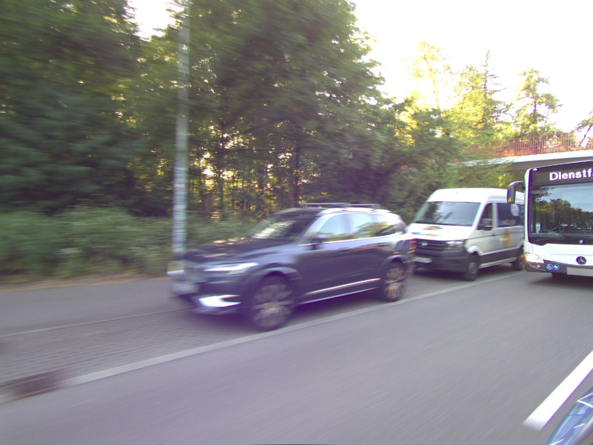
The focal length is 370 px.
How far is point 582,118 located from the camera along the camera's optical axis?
145 ft

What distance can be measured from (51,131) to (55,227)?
7.09 feet

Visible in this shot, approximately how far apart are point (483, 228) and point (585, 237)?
2.21 meters

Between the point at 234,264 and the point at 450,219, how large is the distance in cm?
738

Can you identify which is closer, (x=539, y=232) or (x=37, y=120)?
(x=37, y=120)

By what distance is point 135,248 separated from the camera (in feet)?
27.8

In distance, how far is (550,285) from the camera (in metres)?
8.91

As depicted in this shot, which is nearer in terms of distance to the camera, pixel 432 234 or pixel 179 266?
pixel 179 266

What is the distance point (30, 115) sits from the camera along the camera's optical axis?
8.99 meters

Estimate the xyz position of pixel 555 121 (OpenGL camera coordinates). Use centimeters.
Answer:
(2852, 1067, -4058)

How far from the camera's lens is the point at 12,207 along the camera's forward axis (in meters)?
7.97

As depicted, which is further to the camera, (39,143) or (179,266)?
(39,143)

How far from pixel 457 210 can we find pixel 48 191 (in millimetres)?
11245

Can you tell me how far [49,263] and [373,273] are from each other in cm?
663

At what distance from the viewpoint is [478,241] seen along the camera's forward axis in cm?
986

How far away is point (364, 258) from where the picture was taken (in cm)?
644

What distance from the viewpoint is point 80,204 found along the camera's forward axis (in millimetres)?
9078

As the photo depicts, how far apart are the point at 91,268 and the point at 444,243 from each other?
8.46 m

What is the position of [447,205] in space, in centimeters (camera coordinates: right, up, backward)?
(481, 52, -1175)

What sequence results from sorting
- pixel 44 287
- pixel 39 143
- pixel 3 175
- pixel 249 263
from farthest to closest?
pixel 39 143 → pixel 3 175 → pixel 44 287 → pixel 249 263

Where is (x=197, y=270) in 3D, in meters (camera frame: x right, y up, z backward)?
(-1.38, -0.65, -5.13)

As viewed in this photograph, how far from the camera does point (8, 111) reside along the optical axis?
27.5 ft

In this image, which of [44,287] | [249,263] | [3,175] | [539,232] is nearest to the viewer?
[249,263]
